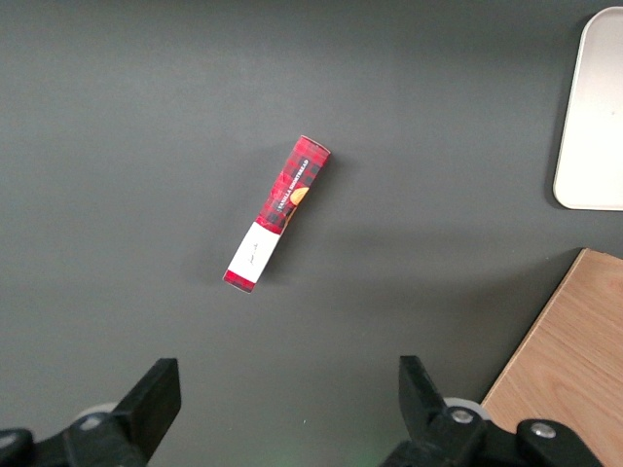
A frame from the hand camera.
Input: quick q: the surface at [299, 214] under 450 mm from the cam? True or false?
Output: False.
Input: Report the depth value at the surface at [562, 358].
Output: As far as I can tell, the surface at [562, 358] is 524 mm from the camera.
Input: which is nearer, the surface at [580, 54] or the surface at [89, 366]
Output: Between the surface at [580, 54] and the surface at [89, 366], the one more in the foreground is the surface at [580, 54].
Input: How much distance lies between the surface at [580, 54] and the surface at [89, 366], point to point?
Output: The real-world distance between the surface at [580, 54] and the surface at [89, 366] is approximately 859 mm.
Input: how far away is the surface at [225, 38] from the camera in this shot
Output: The distance from the camera to the surface at [225, 38] is 494 mm.
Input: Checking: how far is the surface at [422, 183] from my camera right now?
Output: In this image, the depth of the surface at [422, 183] is roughly 544 mm.
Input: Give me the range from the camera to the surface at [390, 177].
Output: As far as I can tell, the surface at [390, 177] is 541 mm from the camera.
